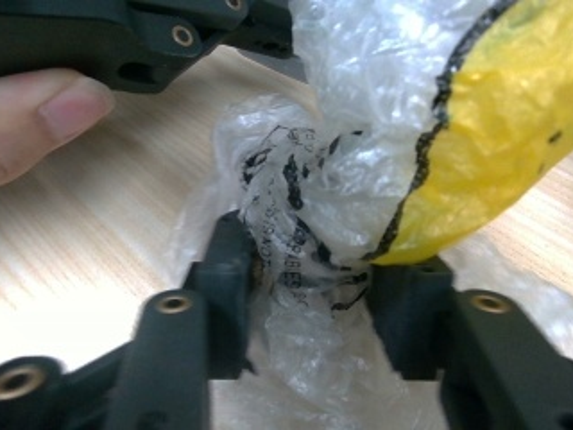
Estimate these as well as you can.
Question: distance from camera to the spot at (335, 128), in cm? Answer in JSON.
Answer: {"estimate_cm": 6.4}

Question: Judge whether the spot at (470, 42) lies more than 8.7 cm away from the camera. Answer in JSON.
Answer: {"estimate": false}

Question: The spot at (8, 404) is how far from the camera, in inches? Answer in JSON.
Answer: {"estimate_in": 1.9}

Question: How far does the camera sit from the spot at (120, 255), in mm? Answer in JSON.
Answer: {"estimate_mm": 115}

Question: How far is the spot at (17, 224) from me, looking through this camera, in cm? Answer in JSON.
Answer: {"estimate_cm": 11.9}

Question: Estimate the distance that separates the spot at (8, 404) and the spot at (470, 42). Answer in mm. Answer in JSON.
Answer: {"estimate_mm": 74}

